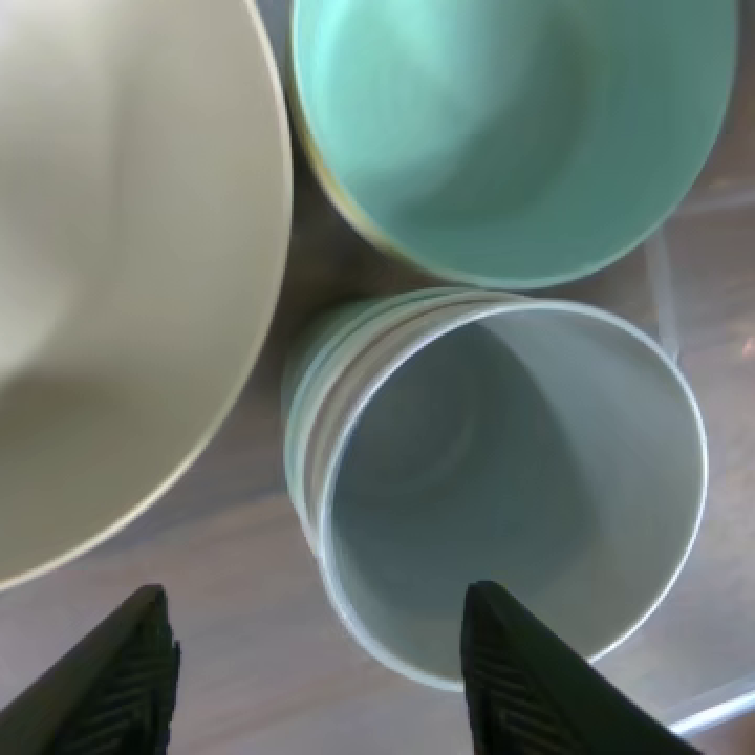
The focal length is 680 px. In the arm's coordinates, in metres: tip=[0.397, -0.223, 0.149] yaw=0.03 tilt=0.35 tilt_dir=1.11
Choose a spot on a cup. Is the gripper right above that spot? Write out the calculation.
Cup: at (422, 493)
Where the gripper would land: (248, 409)
Gap right in the picture ≈ 0.061 m
Gap up in the picture ≈ -0.030 m
Picture right, in the arm's axes = (cos(yaw), sin(yaw)) = (cos(0.03), sin(0.03)) = (1.000, 0.030)
Picture up, in the arm's axes = (-sin(yaw), cos(yaw)) = (-0.030, 1.000)
Move = gap right · picture right + gap up · picture up = 0.061 · (1.000, 0.030) + (-0.030) · (-0.030, 1.000) = (0.062, -0.028) m
New position = tip + move = (0.397, -0.223) + (0.062, -0.028) = (0.459, -0.251) m
Length of the move = √(0.062² + (-0.028)²) = 0.068 m
Lined up (within 0.02 m)? 0.068 ≥ 0.02, so no
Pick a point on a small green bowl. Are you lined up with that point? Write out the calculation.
Small green bowl: at (512, 118)
Where the gripper would land: (248, 409)
Gap right in the picture ≈ 0.083 m
Gap up in the picture ≈ 0.100 m
Picture right, in the arm's axes = (cos(yaw), sin(yaw)) = (cos(0.03), sin(0.03)) = (1.000, 0.030)
Picture up, in the arm's axes = (-sin(yaw), cos(yaw)) = (-0.030, 1.000)
Move = gap right · picture right + gap up · picture up = 0.083 · (1.000, 0.030) + 0.100 · (-0.030, 1.000) = (0.080, 0.102) m
New position = tip + move = (0.397, -0.223) + (0.080, 0.102) = (0.477, -0.121) m
Length of the move = √(0.080² + 0.102²) = 0.130 m
Lined up (within 0.02 m)? 0.130 ≥ 0.02, so no
